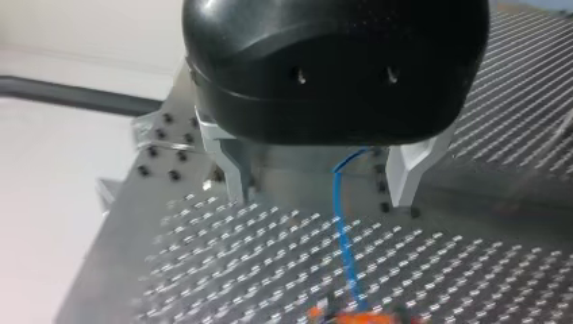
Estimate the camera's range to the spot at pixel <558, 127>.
It's about 584 mm away.
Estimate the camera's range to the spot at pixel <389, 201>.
It's about 424 mm away.
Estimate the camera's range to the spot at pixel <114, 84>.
It's about 1624 mm away.
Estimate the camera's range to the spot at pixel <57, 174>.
It's about 1259 mm away.
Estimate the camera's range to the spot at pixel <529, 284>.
It's about 372 mm away.
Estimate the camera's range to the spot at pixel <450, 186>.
It's about 456 mm away.
